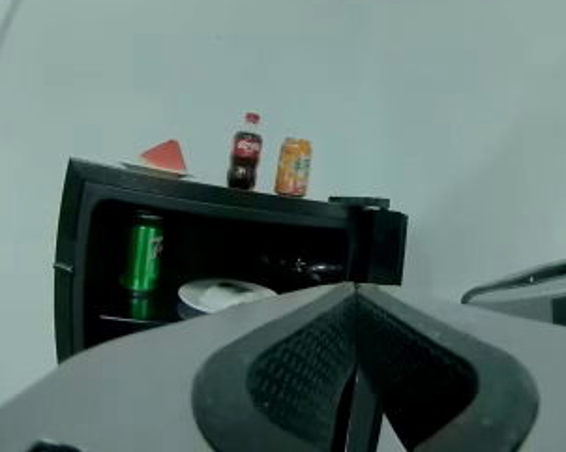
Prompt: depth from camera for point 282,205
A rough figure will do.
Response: About 13 inches.

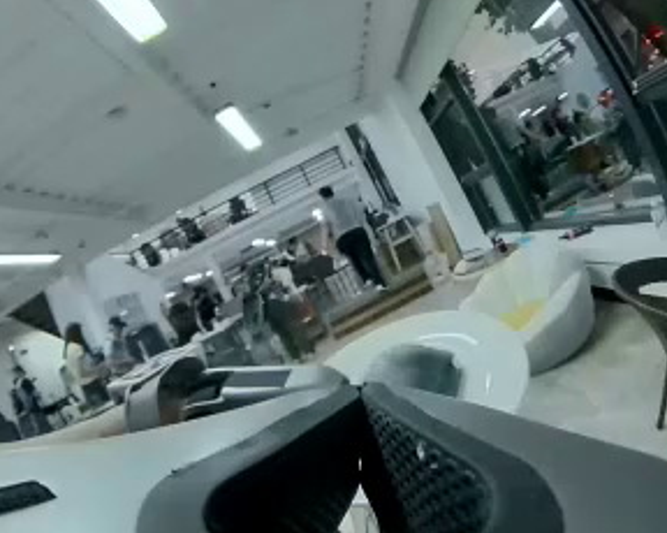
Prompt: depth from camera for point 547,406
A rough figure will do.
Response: About 54 inches.

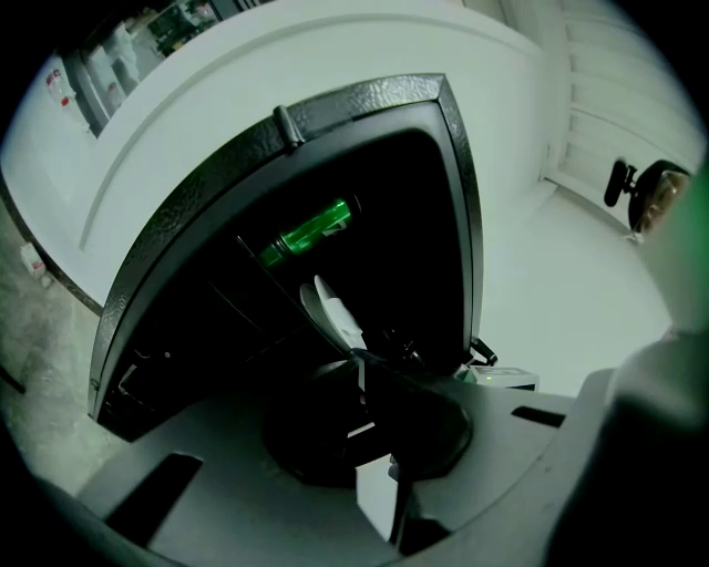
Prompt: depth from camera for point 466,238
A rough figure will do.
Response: About 5 inches.

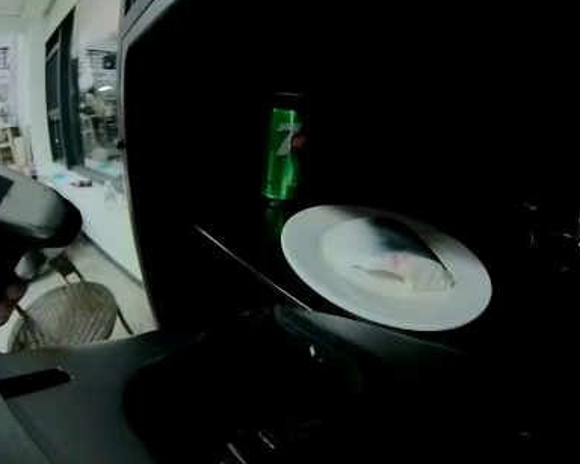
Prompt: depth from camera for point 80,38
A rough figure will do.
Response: About 43 inches.

